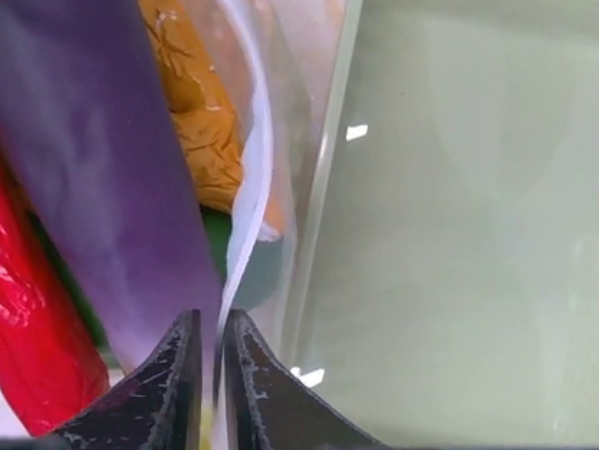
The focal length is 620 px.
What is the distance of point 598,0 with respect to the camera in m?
0.331

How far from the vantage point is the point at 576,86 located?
33.4cm

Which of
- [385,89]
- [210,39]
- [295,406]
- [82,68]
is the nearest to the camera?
[295,406]

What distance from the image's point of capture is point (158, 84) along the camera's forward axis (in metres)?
0.170

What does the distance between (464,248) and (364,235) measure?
5.3 cm

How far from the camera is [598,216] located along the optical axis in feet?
1.114

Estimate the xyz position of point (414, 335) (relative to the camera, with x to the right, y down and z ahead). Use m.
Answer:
(0.060, 0.058, 0.335)

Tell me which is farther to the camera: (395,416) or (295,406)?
(395,416)

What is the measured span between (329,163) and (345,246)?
0.090 m

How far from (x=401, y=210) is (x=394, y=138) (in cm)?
3.7

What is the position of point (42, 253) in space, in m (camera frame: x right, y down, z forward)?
(-0.073, 0.008, 0.170)

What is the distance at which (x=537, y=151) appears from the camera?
33.4 cm

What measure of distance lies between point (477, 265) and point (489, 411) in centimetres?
7.9

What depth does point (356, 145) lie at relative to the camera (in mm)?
325

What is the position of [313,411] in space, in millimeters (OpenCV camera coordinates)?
(2, 26, 87)

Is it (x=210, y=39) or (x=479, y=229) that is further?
(x=479, y=229)

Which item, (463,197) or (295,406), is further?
(463,197)

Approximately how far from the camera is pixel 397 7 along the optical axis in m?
0.322

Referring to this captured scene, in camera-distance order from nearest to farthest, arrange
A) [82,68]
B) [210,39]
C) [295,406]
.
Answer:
1. [295,406]
2. [82,68]
3. [210,39]

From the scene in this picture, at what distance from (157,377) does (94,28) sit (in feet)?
0.334

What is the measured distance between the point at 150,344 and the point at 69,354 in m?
0.025

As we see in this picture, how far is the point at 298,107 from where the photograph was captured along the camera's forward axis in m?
0.314

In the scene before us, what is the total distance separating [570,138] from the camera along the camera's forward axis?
0.335m
